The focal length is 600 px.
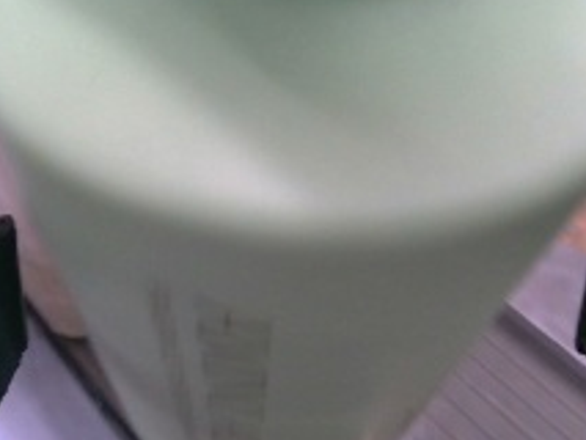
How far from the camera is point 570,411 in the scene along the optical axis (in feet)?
0.754

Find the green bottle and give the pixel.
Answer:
(312, 215)

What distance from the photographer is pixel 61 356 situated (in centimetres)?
22.8

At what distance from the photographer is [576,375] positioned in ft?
0.779

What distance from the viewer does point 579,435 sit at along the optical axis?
0.738 feet

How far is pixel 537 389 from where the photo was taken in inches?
9.21

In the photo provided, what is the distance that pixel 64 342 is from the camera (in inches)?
8.96
